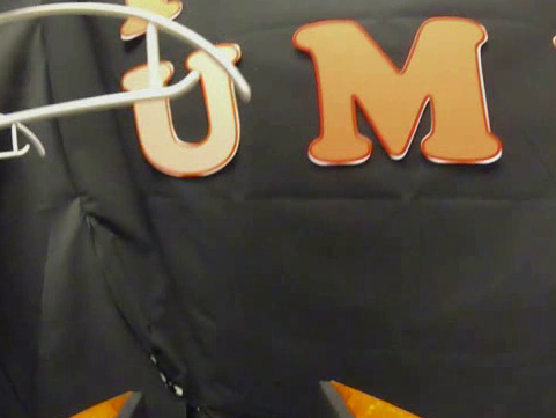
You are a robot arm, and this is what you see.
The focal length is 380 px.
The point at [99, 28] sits 91 cm from the camera.
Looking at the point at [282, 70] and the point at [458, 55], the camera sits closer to the point at [458, 55].
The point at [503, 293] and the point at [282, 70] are 66 cm apart.
